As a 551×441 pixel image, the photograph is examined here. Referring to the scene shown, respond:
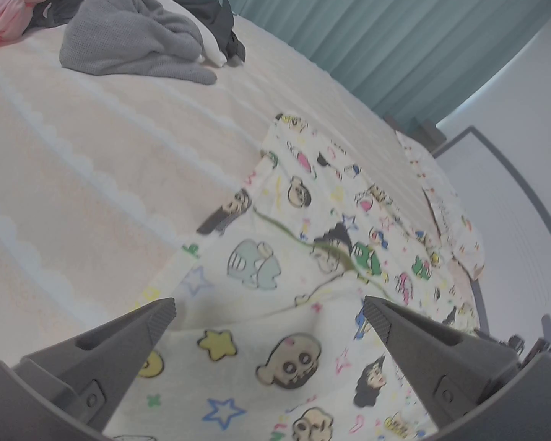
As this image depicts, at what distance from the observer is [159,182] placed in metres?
0.147

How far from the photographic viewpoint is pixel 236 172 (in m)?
0.195

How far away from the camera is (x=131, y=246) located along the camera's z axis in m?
0.115

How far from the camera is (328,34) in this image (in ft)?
3.015

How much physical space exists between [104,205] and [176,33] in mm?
272

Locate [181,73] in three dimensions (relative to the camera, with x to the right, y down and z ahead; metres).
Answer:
(-0.132, -0.205, 0.216)

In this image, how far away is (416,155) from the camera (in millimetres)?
784

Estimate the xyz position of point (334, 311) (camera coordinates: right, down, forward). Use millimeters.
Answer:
(55, 85, 173)

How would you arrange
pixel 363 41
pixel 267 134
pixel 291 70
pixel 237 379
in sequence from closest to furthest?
pixel 237 379
pixel 267 134
pixel 291 70
pixel 363 41

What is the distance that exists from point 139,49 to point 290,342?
352mm

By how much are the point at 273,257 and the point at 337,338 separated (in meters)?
0.094

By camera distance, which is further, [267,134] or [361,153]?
[361,153]

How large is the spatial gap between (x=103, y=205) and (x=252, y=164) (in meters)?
0.148

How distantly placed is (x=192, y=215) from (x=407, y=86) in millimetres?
1673

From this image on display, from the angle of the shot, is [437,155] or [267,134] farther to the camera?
[437,155]

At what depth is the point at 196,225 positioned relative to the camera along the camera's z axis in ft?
0.491

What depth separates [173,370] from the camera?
0.309 feet

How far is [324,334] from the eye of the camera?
0.157m

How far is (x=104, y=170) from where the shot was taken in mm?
122

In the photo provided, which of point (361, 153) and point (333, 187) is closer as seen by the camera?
point (333, 187)

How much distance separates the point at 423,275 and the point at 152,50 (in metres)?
0.539

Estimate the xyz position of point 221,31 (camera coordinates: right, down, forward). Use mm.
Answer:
(-92, -328, 248)

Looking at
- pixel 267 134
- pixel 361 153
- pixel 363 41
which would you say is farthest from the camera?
pixel 363 41
